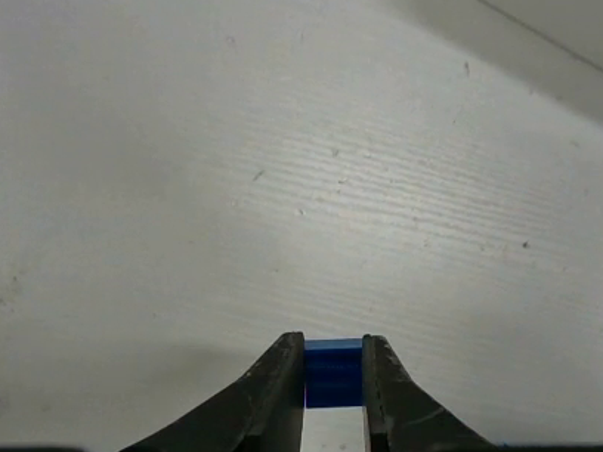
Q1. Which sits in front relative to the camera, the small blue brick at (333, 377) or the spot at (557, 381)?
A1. The small blue brick at (333, 377)

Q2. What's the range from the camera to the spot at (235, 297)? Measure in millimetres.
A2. 198 millimetres

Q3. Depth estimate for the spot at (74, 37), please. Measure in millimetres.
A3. 192 millimetres

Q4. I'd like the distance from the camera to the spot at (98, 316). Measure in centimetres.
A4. 18.8 centimetres

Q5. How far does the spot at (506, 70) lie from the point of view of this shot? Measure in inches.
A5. 9.0 inches

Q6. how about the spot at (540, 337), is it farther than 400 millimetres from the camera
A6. Nope

